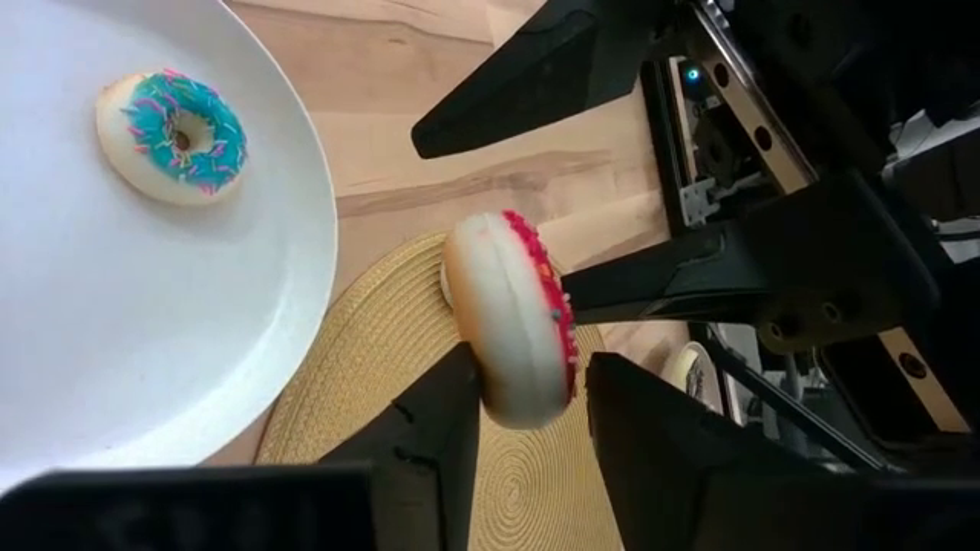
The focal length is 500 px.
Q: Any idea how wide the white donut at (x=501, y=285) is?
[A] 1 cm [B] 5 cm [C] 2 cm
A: C
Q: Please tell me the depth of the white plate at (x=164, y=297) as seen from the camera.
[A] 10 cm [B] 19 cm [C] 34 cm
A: B
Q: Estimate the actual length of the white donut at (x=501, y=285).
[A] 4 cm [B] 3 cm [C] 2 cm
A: A
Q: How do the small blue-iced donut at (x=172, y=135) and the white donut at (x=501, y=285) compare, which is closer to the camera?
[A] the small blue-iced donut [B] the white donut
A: B
